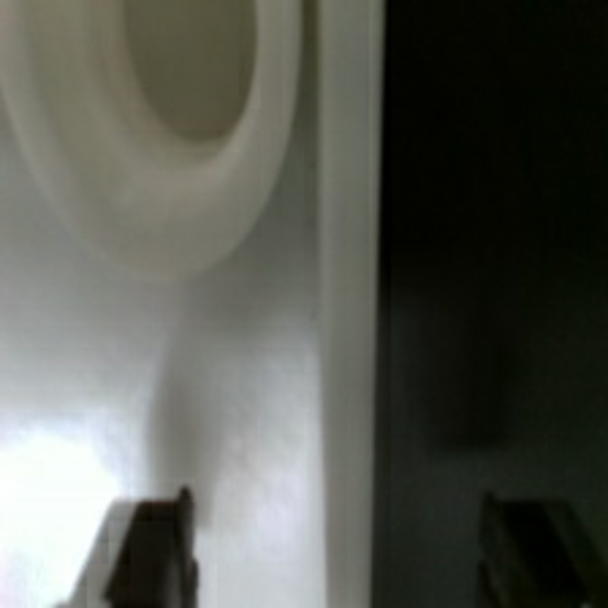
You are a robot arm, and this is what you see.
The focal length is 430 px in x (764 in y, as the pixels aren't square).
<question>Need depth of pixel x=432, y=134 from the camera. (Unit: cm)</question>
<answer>9.3</answer>
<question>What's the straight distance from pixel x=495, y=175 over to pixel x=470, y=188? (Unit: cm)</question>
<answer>0.5</answer>
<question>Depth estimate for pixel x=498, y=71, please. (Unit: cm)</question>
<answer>9.0</answer>
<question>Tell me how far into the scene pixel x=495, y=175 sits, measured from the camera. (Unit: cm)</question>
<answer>9.5</answer>
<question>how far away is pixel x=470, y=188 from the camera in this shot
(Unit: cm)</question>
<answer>9.5</answer>
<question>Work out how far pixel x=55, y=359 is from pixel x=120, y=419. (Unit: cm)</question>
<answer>1.7</answer>
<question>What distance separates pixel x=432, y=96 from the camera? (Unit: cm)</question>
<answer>9.1</answer>
